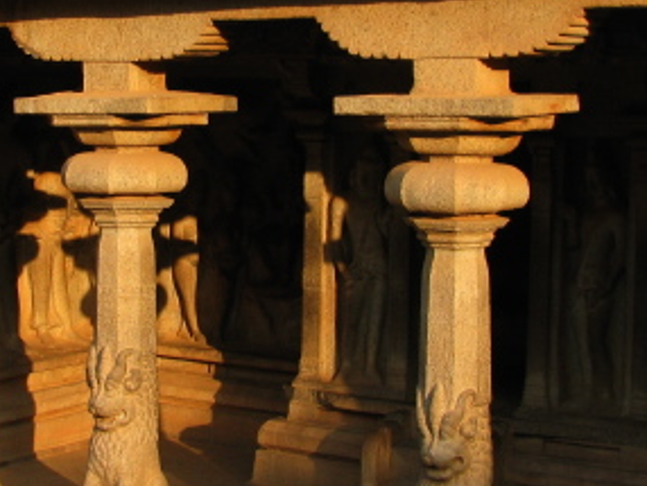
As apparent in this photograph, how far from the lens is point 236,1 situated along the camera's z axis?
6.42 m

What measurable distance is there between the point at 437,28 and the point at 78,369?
520cm

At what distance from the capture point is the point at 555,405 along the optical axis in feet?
27.5

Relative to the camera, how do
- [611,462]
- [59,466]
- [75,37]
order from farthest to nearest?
1. [59,466]
2. [611,462]
3. [75,37]

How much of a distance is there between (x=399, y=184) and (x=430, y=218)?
0.19 m

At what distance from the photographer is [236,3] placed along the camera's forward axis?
6416 mm

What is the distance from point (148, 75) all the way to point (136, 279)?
965mm

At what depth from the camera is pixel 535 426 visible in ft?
27.4

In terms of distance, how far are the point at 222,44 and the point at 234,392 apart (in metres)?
3.97

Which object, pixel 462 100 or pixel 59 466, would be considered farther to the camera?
pixel 59 466

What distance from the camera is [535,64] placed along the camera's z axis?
8146mm

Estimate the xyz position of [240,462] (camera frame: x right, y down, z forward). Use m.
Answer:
(-0.54, 1.42, 9.59)

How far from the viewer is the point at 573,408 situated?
835cm

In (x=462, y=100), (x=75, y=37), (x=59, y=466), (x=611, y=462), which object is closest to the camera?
(x=462, y=100)

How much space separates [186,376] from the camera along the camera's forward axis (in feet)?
33.7

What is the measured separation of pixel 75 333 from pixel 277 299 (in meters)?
1.58

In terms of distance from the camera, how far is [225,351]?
10161 mm

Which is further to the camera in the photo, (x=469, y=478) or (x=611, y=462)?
(x=611, y=462)

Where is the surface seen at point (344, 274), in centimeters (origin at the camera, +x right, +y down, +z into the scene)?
(13, 19, 903)

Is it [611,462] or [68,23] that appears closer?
[68,23]

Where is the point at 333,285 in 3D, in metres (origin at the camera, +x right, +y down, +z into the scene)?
(0.06, 0.26, 9.04)

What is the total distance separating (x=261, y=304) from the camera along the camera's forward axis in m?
10.1

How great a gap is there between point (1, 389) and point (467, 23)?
16.3 ft
